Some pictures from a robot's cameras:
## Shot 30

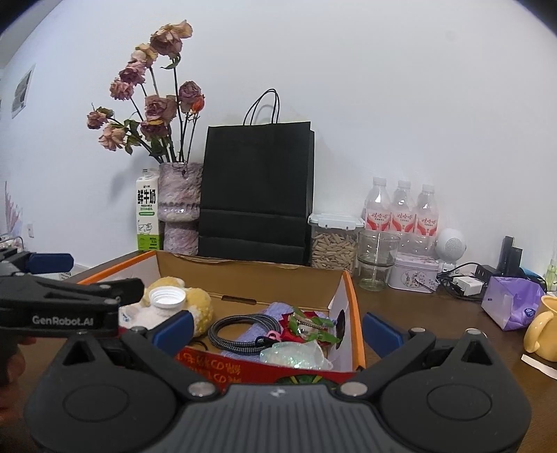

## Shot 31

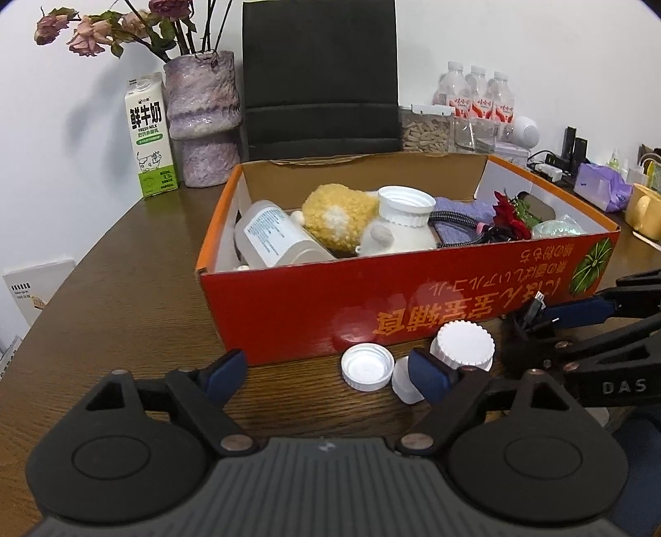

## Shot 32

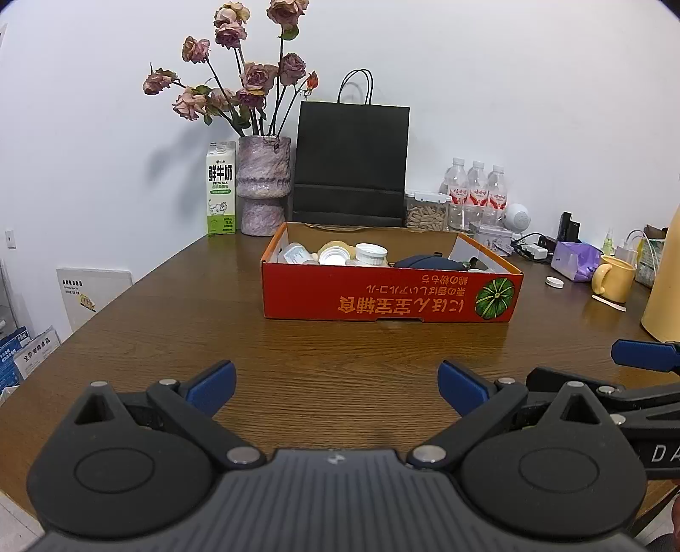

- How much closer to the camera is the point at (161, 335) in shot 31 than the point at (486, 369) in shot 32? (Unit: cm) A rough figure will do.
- 9 cm
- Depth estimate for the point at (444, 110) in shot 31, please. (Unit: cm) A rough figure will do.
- 47 cm
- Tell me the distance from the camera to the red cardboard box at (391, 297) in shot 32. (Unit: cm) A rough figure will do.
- 37 cm
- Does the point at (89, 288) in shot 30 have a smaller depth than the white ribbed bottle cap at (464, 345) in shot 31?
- Yes
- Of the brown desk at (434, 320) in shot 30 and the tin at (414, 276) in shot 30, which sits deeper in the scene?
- The tin
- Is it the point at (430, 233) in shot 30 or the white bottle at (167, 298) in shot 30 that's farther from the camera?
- The point at (430, 233) in shot 30
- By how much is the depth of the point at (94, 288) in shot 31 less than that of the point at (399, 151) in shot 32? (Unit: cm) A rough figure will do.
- 41 cm
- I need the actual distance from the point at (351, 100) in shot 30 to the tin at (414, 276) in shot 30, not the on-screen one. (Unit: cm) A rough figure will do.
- 45 cm
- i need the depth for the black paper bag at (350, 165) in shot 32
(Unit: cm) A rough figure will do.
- 69 cm
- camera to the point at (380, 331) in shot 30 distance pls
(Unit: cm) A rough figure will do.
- 11 cm
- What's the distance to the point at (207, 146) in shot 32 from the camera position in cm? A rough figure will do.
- 77 cm
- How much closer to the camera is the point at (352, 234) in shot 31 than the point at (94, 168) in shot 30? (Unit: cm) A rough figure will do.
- 55 cm
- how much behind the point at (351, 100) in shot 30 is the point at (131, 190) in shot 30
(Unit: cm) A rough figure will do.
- 21 cm
